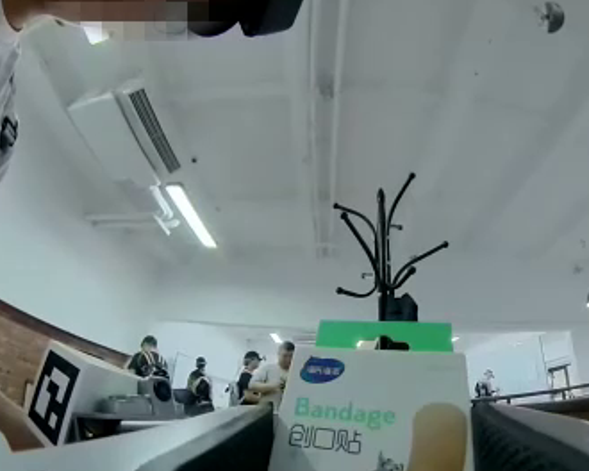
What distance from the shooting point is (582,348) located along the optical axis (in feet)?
10.290

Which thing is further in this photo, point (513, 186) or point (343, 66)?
point (513, 186)

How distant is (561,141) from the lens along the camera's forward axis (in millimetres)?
2262

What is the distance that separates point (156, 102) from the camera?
2.871 m

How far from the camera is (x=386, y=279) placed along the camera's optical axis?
2.414 feet

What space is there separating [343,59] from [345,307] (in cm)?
349.2

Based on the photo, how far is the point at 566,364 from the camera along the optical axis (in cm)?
325.2

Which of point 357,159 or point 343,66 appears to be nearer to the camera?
point 343,66

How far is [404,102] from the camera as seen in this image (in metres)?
2.588

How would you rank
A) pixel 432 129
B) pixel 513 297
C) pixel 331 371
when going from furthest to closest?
pixel 513 297
pixel 432 129
pixel 331 371

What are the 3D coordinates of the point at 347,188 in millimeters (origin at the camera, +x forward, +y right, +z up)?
(3681, 703, 659)

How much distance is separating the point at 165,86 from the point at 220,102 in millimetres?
612

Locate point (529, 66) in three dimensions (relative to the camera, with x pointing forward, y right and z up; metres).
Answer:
(1.853, 2.143, 1.794)

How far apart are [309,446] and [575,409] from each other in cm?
55.4

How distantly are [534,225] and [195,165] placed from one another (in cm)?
524.2

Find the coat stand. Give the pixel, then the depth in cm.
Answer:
[381,245], 81.7 cm

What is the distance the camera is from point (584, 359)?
3033 mm

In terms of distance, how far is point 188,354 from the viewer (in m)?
4.727
